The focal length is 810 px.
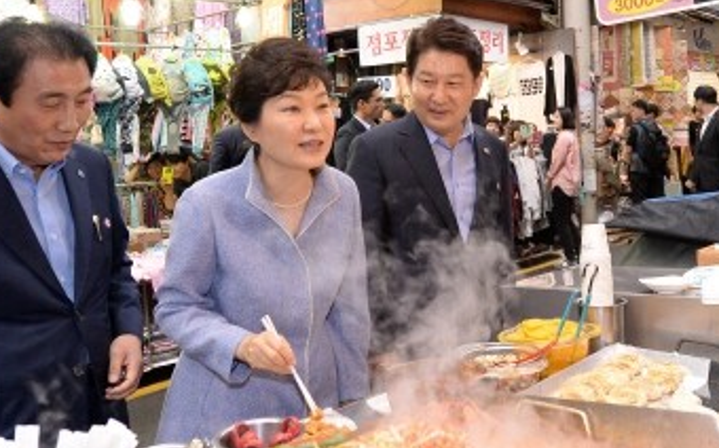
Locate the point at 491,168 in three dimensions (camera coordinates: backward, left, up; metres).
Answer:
(-3.61, -0.59, 0.25)

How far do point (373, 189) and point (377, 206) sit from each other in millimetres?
74

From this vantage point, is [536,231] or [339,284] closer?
[339,284]

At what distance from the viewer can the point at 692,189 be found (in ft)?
43.1

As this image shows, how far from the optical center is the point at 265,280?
262 centimetres

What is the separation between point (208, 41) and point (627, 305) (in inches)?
264

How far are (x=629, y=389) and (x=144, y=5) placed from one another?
785 centimetres

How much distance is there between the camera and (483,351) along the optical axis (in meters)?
2.61

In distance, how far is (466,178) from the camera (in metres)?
3.58

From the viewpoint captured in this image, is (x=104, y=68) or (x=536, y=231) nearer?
(x=104, y=68)

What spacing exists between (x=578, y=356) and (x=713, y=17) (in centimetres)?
1836

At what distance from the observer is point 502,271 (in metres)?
3.58

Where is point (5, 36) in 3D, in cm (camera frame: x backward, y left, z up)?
(-255, 100, 53)

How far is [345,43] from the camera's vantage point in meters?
13.0

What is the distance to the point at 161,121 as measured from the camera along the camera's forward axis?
28.5 feet

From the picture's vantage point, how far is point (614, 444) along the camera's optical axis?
1858mm

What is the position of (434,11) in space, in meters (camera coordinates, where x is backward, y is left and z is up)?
(-11.30, -1.06, 2.90)

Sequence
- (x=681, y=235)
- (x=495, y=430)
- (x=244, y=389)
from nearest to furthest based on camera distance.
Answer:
(x=495, y=430), (x=244, y=389), (x=681, y=235)

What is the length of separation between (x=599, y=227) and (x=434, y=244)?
2.42 ft

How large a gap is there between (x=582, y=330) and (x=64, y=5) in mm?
6702

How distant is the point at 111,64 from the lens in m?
8.20

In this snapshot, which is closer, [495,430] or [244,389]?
[495,430]

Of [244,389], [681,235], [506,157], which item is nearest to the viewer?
[244,389]
